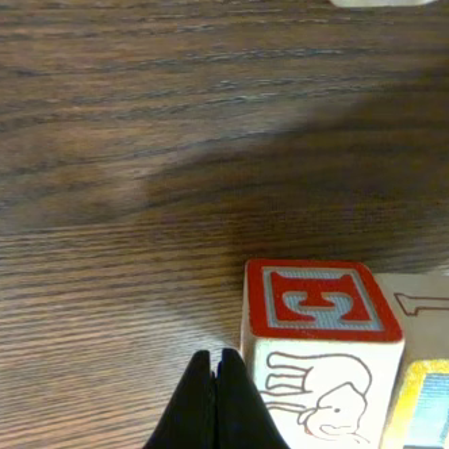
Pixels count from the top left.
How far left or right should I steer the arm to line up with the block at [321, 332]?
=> Right 20 mm.
